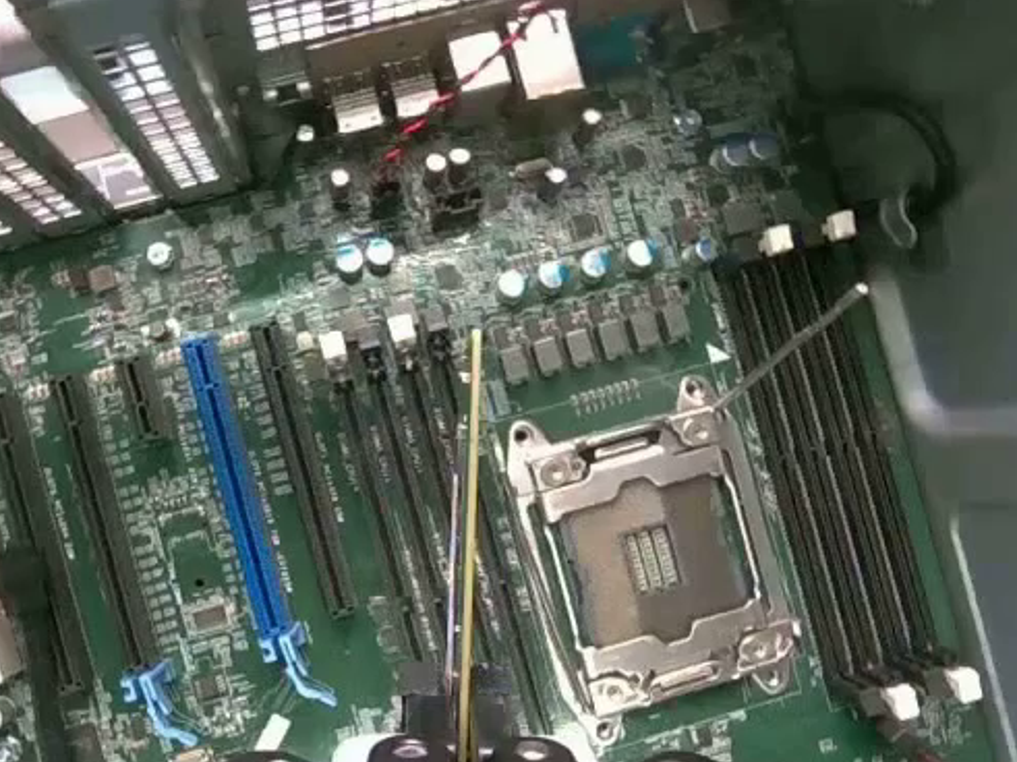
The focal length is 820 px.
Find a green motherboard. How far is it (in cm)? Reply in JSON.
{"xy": [96, 307], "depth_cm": 22.7}
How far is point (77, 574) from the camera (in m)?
0.224
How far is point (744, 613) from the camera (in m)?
0.232
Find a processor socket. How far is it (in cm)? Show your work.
Location: (645, 529)
Opposite edges: (621, 430), (687, 693)
Span in pixels = √((687 - 621)² + (693 - 430)²) = 271 px
Actual span ≈ 7.7 cm
Distance = focal length · actual span / span in pixels = 820 · 7.7 / 271 = 23.3 cm
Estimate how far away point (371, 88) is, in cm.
21.6
